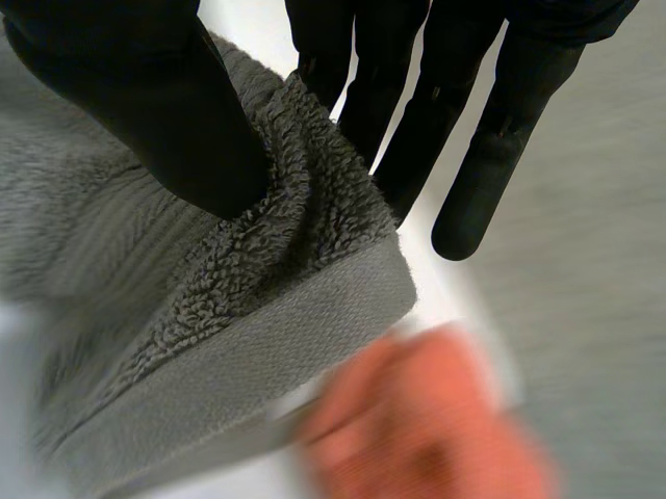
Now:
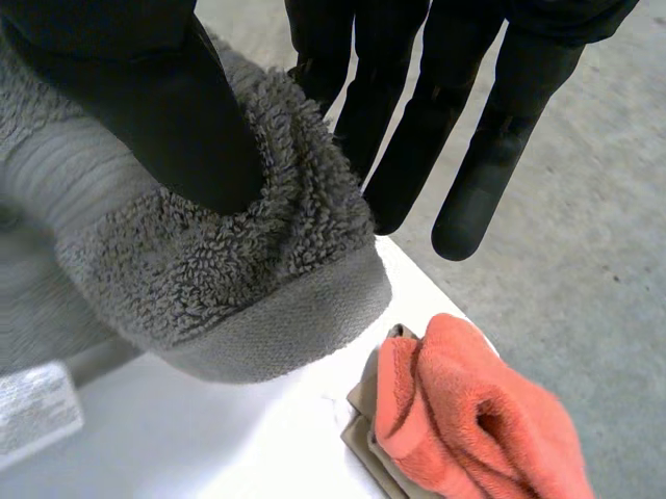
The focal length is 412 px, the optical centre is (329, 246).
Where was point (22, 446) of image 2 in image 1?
out of view
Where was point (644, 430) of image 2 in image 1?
out of view
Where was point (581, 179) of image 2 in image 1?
out of view
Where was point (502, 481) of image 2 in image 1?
out of view
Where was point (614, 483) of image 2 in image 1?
out of view
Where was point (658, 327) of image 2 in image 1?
out of view
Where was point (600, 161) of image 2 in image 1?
out of view
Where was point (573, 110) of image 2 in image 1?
out of view
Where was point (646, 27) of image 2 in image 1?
out of view
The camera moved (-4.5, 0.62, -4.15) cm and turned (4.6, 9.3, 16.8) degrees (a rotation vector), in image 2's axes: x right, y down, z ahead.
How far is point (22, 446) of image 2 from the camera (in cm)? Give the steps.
Same point in image 1: out of view, so can't triangulate
Depth ~ 19.3 cm
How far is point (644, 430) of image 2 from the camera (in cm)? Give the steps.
Same point in image 1: out of view, so can't triangulate
Depth ~ 65.2 cm
